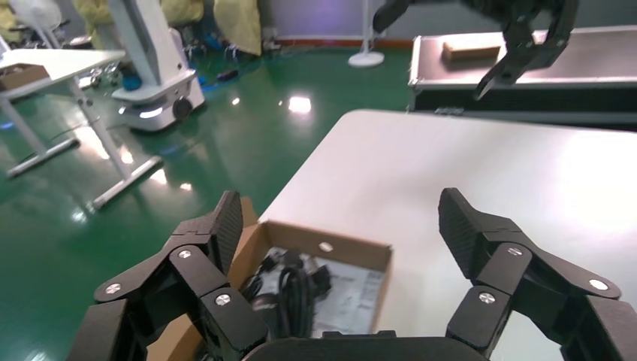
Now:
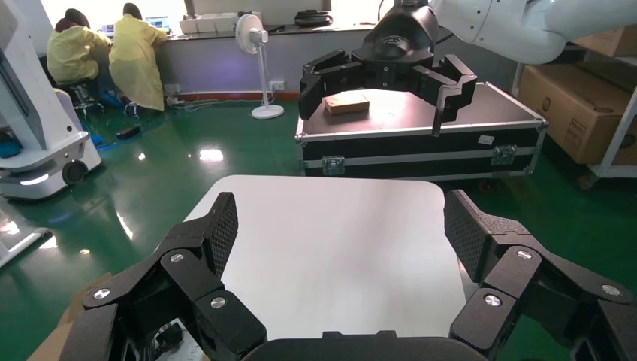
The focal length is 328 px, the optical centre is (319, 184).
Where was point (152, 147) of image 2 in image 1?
[249, 90]
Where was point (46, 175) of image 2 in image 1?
[160, 109]
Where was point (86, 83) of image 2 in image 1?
[192, 25]
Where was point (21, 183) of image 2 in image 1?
[140, 115]
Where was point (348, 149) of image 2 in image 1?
[469, 100]
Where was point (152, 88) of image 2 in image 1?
[252, 31]
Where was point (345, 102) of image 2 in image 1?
[468, 47]
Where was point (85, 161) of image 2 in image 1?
[191, 99]
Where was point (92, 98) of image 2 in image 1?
[197, 41]
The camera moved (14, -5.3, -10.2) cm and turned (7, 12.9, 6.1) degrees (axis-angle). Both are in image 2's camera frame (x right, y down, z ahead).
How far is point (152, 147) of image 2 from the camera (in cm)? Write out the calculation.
Same point in image 1: (249, 90)
Lens distortion: small
Without the rotation = (249, 90) rotated by (-7, -12.9, -6.1) degrees = (161, 139)
Parallax in x = 161 − 152 = 9 px, too small to triangulate
Depth ≈ 273.3 cm
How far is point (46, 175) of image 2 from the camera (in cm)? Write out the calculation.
Same point in image 1: (160, 109)
Lens distortion: small
Without the rotation = (160, 109) rotated by (-7, -12.9, -6.1) degrees = (54, 166)
Parallax in y = 166 − 175 = -9 px, too small to triangulate
Depth ≈ 209.9 cm
